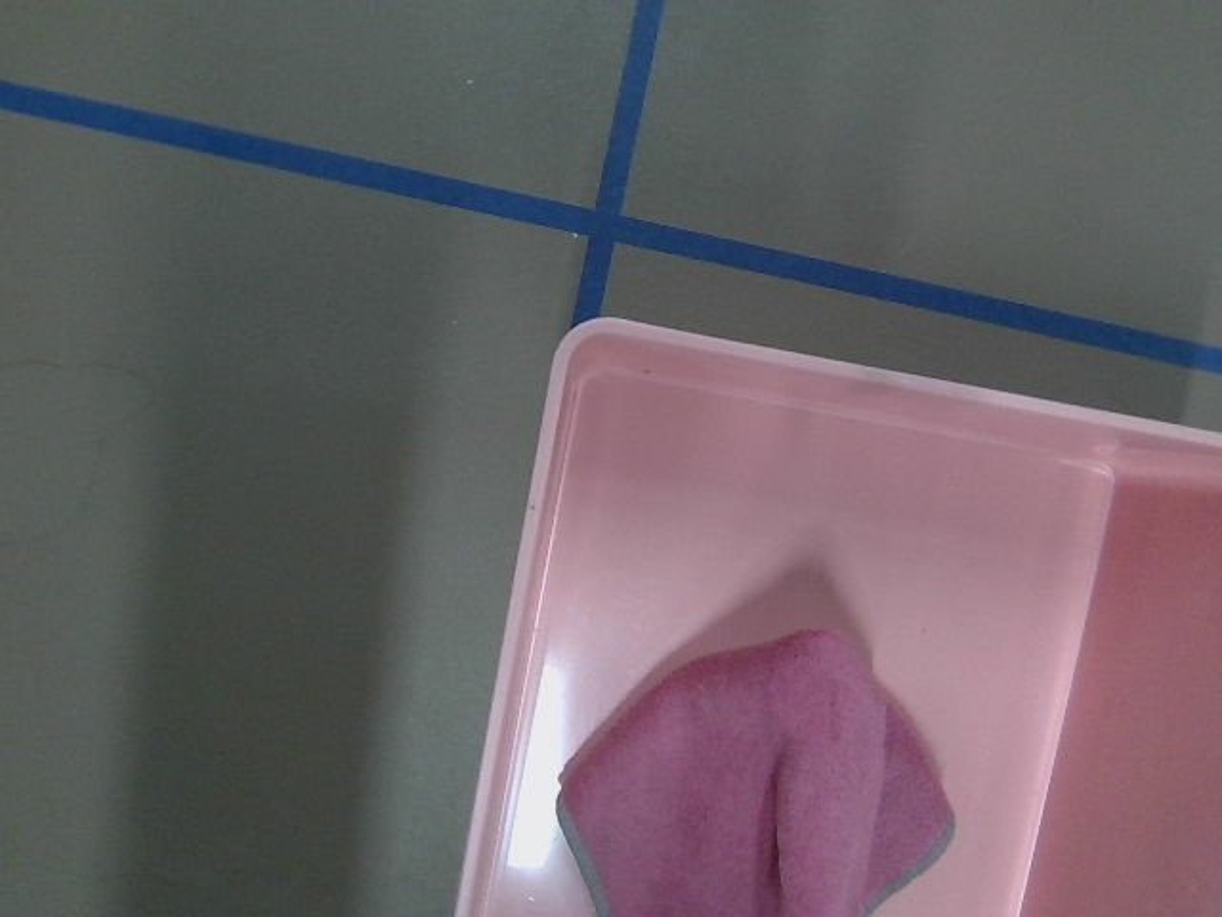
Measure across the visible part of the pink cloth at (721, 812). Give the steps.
Actual span ≈ 13.9 cm
Edge pixels: (583, 871), (911, 732)
Apparent span = √((911 - 583)² + (871 - 732)²) = 356 px
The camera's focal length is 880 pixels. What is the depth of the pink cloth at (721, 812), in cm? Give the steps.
Distance = focal length · actual span / apparent span = 880 · 13.9 / 356 = 34.4 cm
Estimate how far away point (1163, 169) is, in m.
0.351
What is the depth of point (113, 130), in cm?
32.4
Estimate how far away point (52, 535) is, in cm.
33.3
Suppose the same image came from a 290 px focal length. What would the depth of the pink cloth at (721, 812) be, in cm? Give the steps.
Distance = focal length · actual span / apparent span = 290 · 13.9 / 356 = 11.3 cm
